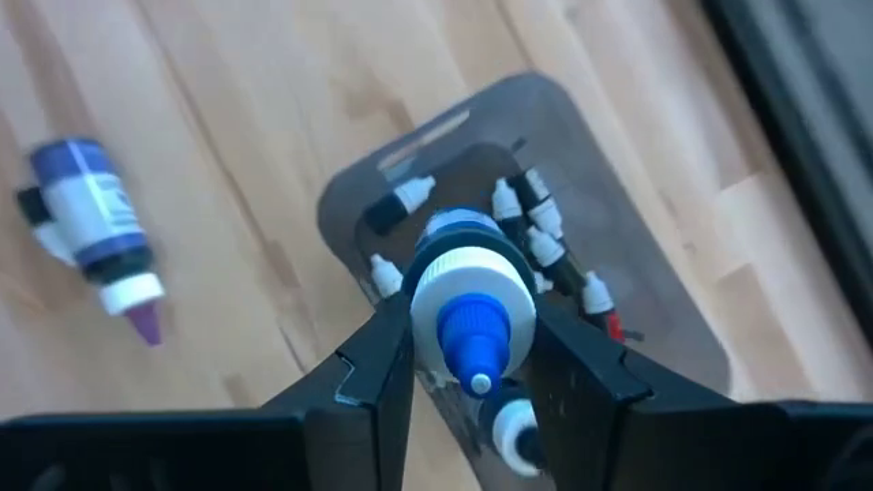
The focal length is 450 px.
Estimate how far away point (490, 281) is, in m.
0.09
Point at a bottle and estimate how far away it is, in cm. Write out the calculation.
Pixel: (89, 206)
Endpoints: (59, 141), (152, 344)
Size in the image = √((152 − 59)² + (344 − 141)²) = 223 px
Physical size ≈ 12.0 cm
Distance = focal length × physical size ÷ size in the image = 450 × 12.0 ÷ 223 = 24.2 cm
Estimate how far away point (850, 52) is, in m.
0.34
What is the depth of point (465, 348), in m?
0.08
